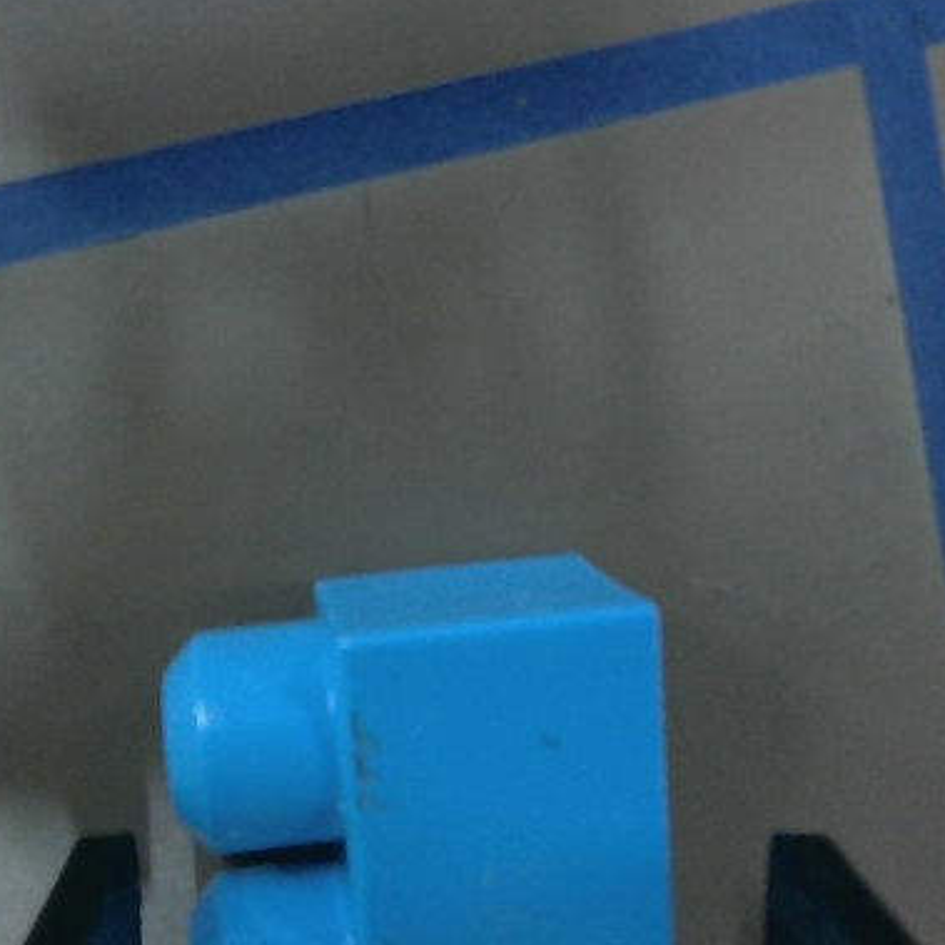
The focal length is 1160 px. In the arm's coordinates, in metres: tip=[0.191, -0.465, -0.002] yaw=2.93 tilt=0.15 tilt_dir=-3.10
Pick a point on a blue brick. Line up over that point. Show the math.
Blue brick: at (445, 819)
Spot straight below the gripper: (462, 865)
Offset right in the picture: about -0.008 m
Offset up in the picture: about 0.019 m
Picture right, in the arm's axes = (cos(yaw), sin(yaw)) = (cos(2.93), sin(2.93)) = (-0.978, 0.210)
Picture up, in the arm's axes = (-sin(yaw), cos(yaw)) = (-0.210, -0.978)
Move = offset right * picture right + offset up * picture up = -0.008 * (-0.978, 0.210) + 0.019 * (-0.210, -0.978) = (0.004, -0.020) m
New position = tip + move = (0.191, -0.465) + (0.004, -0.020) = (0.195, -0.485) m
Distance to move = sqrt(0.004^2 + (-0.020)^2) = 0.02040 m
Lined up before moving (within 0.02 m)? 0.02040 >= 0.02, so no
